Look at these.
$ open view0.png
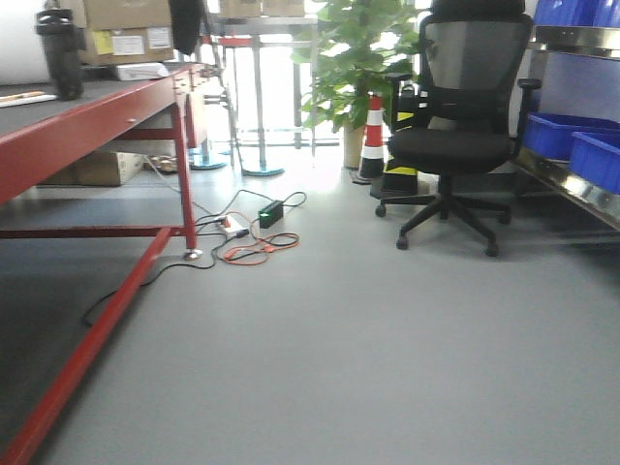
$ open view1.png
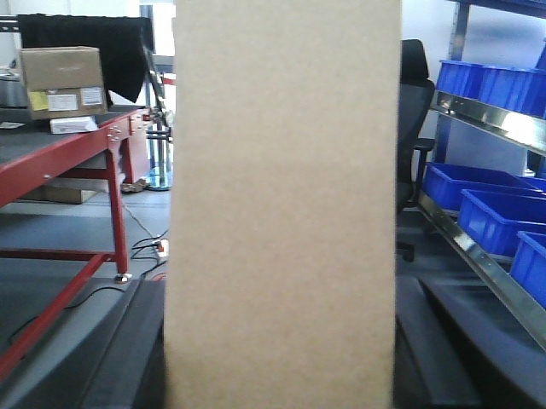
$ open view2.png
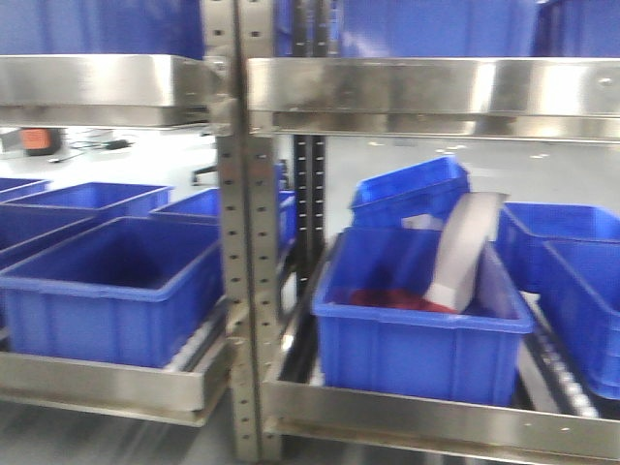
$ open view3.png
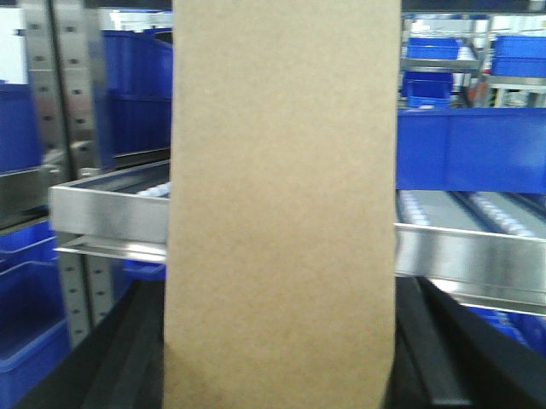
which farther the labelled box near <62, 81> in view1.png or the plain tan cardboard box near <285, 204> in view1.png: the labelled box
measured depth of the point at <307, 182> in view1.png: 3.1 inches
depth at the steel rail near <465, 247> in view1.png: 73.8 inches
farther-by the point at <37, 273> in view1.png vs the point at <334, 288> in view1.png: 83.0 inches
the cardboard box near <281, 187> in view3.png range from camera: 3.4 inches
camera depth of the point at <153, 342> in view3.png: 3.2 inches
